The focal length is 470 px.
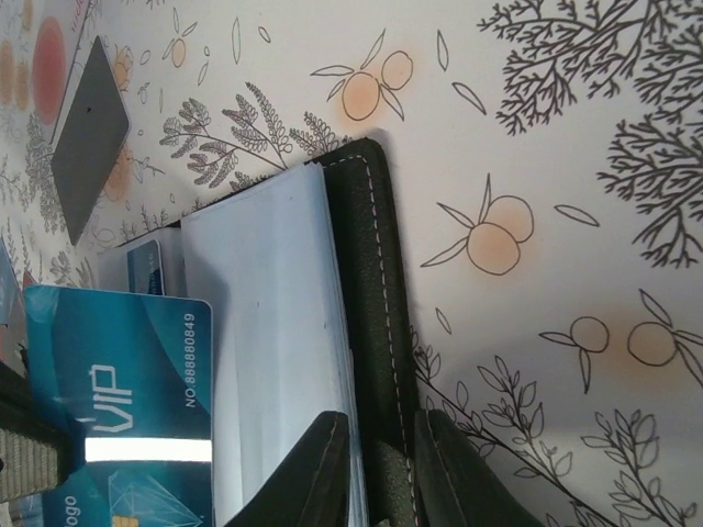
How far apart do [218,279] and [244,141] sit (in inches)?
1.60

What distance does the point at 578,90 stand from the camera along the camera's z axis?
2.94 inches

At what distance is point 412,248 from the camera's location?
0.323 feet

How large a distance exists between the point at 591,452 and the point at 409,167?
63 mm

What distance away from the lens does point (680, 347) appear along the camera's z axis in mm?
66

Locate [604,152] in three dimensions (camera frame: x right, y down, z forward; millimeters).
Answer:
(40, -18, 72)

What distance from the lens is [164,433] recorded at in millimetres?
140

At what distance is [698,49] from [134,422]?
0.509 feet

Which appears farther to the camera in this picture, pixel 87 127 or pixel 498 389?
pixel 87 127

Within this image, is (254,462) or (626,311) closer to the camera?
(626,311)

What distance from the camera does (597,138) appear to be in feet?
0.24

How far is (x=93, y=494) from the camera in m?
0.14

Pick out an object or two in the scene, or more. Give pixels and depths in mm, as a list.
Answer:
- card holder (367, 243): 100 mm

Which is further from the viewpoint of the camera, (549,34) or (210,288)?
(210,288)

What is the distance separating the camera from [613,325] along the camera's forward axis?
72 millimetres

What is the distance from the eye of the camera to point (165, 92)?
0.558ft

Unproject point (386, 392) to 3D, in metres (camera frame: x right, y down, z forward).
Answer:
(0.007, 0.027, 0.097)

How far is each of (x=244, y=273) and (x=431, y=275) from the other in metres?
0.05
